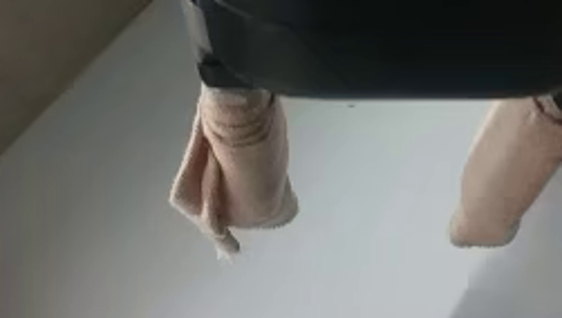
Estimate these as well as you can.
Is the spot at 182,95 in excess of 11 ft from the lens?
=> No
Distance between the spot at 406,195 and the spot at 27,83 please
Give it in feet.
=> 5 ft
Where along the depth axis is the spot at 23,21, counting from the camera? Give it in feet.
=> 7 ft
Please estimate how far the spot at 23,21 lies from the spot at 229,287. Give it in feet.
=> 4 ft
